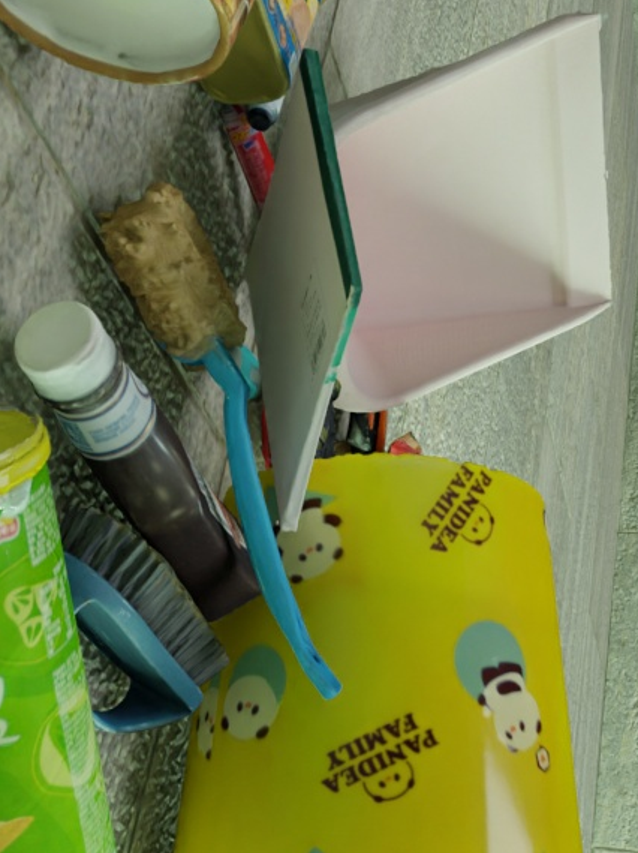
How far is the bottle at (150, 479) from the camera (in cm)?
60.9
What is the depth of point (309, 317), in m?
0.683
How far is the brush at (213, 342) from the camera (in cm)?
62.7
